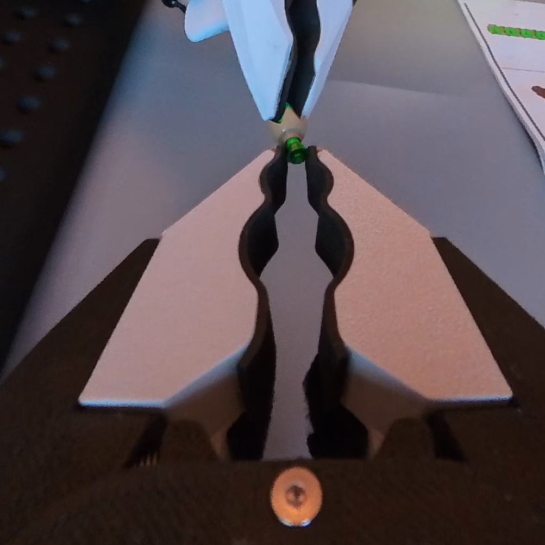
### The spot at pixel 95,162 and the green stud at 294,150: distance? In metres, please. Tell me briefly.
It's about 0.126m.

### The spot at pixel 344,494 and the spot at pixel 201,176: distance? In metres, please. Tell me briefly.
It's about 0.192m.

### The spot at pixel 183,233 and the spot at pixel 363,307: distance? In metres, please. Tell me briefly.
It's about 0.043m.

### The spot at pixel 289,518 and the spot at pixel 302,369: distance? In metres, please. Tell me briefly.
It's about 0.137m.

### The green stud at 294,150 is how far from the camera? In metres, please. Tell me briefly.
About 0.140m from the camera.

### If I'm looking through this camera, how far away is the spot at pixel 201,176? In metres, please. Tell me briefly.
About 0.226m from the camera.

